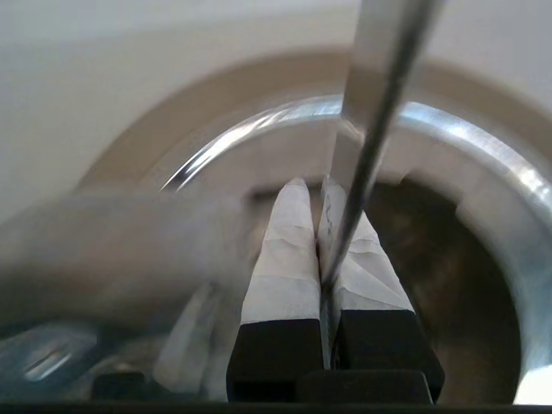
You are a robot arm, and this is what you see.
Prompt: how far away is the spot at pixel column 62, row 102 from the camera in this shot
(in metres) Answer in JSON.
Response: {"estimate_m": 0.234}

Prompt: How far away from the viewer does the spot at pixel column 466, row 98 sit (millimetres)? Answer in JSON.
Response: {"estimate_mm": 235}

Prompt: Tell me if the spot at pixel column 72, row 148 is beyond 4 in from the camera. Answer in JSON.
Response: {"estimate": true}

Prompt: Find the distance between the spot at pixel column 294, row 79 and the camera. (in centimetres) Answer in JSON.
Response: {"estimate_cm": 23.8}

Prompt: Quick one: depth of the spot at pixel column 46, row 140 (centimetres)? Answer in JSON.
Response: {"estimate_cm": 22.2}

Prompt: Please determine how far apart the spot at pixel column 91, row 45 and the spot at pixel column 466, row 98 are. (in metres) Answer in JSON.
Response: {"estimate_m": 0.250}

